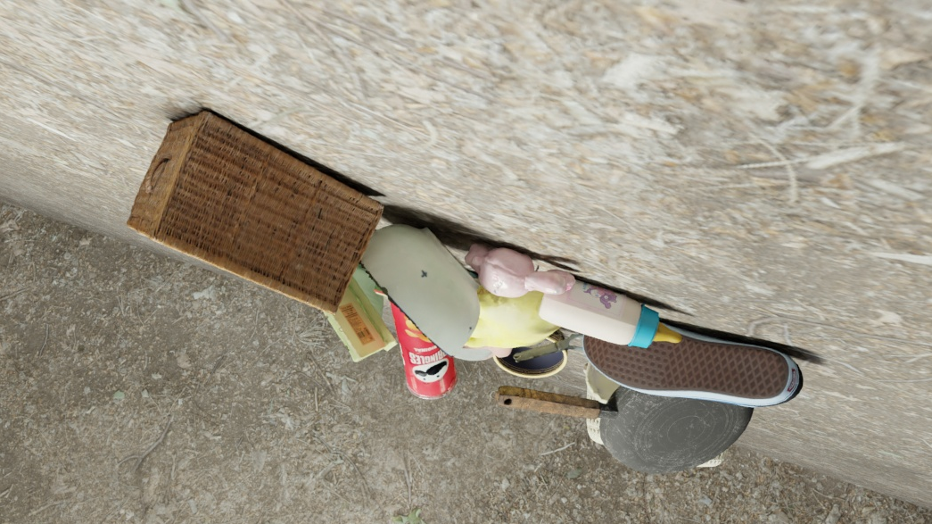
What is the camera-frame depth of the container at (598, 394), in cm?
127.8
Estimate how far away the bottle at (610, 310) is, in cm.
84.1
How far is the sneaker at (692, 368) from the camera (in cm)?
92.0
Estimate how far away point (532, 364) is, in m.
1.22
